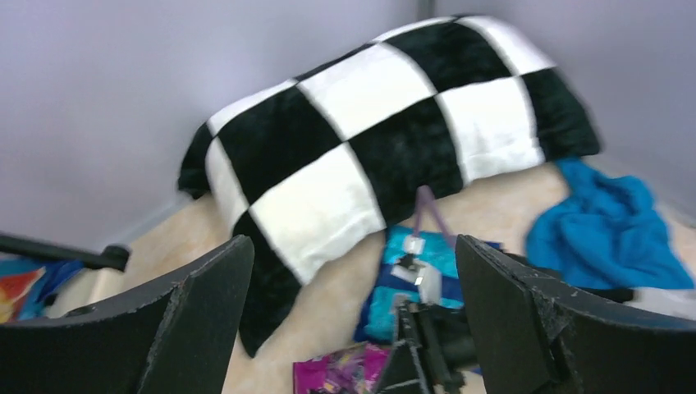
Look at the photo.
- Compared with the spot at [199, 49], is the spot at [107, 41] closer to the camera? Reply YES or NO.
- YES
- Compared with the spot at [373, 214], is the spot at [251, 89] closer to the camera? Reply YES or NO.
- NO
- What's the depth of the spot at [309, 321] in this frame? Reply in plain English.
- Looks like 53 centimetres.
